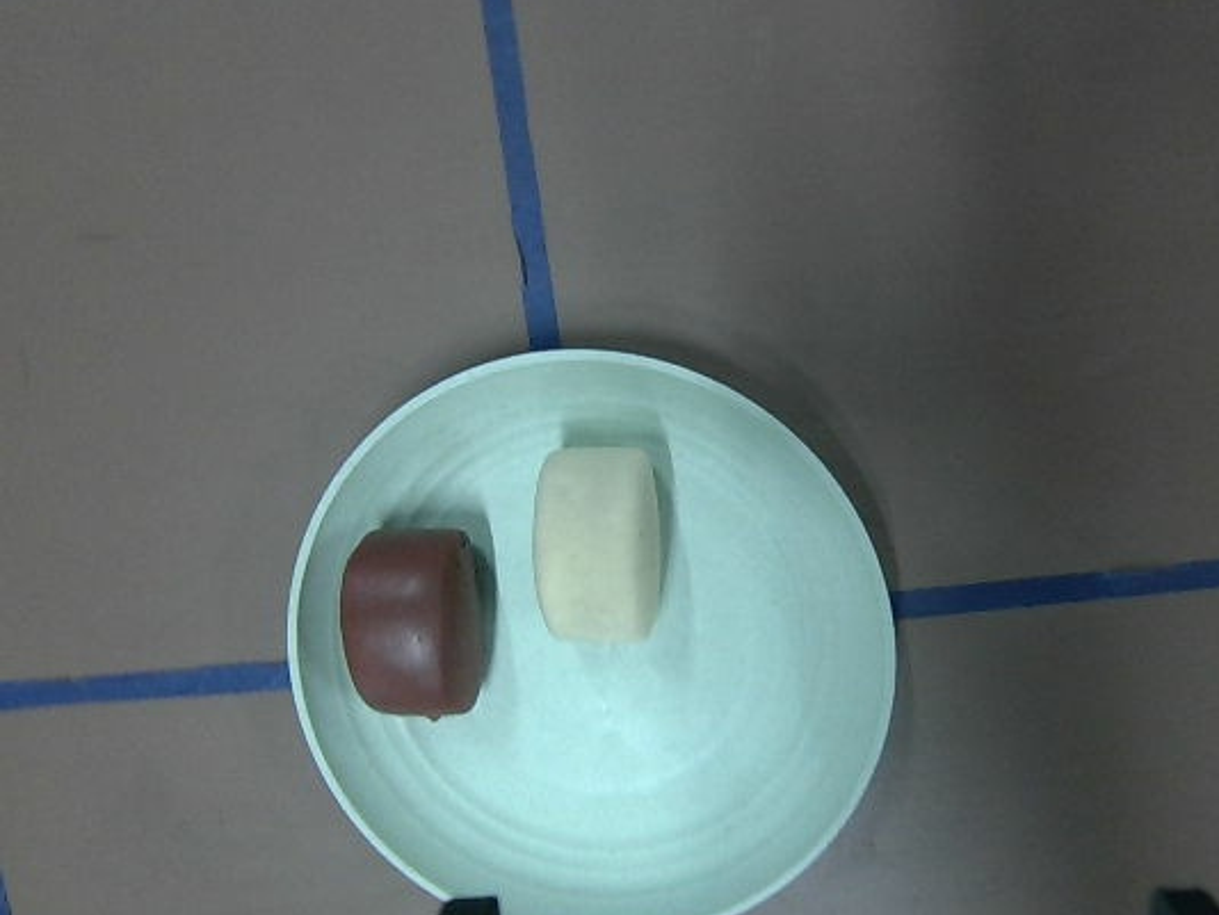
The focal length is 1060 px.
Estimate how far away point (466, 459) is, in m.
0.354
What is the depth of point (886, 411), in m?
0.351
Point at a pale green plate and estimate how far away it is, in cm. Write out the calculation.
Location: (635, 788)
Opposite edges: (288, 648), (893, 648)
Span in pixels = 893 - 288 = 605 px
Physical span: about 19.9 cm
Depth = focal length * physical span / span in pixels = 1060 * 19.9 / 605 = 34.9 cm
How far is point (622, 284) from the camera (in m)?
0.348
